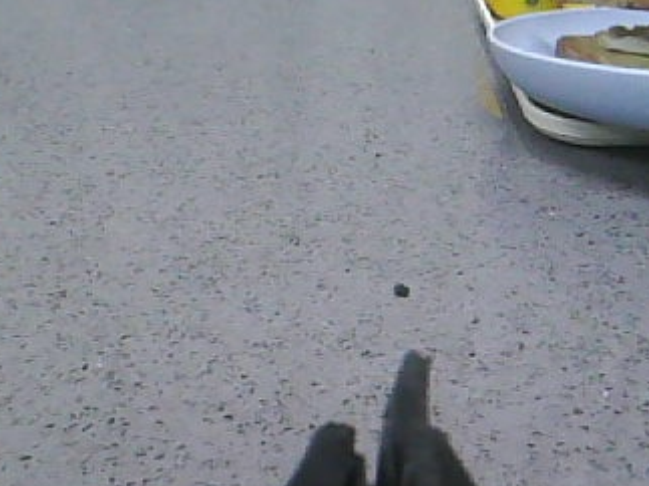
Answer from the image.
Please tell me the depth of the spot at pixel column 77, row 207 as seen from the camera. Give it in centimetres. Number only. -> 41.0
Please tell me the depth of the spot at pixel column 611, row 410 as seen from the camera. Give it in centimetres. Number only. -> 27.8
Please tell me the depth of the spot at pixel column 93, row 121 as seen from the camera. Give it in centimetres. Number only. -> 50.1
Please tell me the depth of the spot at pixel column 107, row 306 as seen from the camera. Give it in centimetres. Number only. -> 33.8
